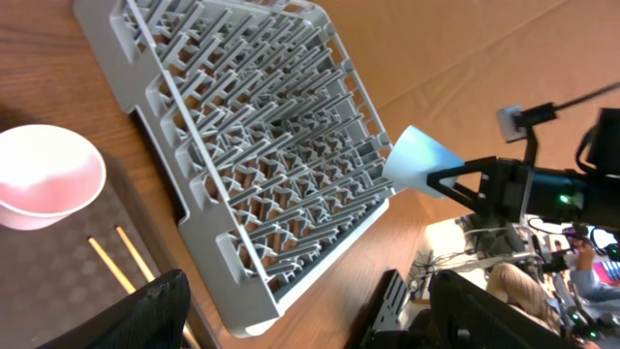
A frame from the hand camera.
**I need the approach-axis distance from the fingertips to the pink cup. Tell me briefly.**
Roughly 17.7 cm.

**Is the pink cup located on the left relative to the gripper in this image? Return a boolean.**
True

